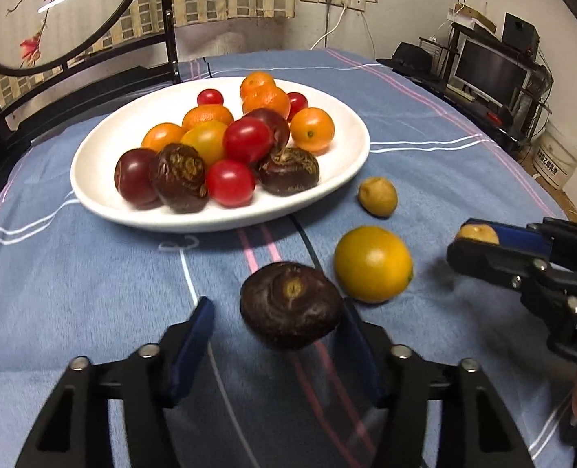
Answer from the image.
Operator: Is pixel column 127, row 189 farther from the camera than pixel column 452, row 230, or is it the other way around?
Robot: pixel column 452, row 230
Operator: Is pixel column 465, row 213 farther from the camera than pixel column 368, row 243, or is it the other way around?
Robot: pixel column 465, row 213
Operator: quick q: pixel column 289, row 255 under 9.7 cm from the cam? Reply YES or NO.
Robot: NO.
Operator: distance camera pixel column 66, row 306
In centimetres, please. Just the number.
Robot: 10.5
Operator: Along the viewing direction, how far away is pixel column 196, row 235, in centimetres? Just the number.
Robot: 14.6
